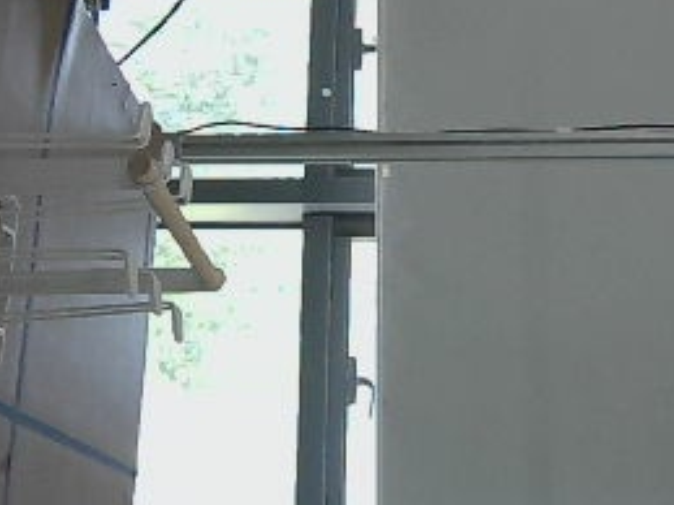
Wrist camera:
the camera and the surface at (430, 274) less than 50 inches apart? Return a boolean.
False

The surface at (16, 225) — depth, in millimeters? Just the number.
980

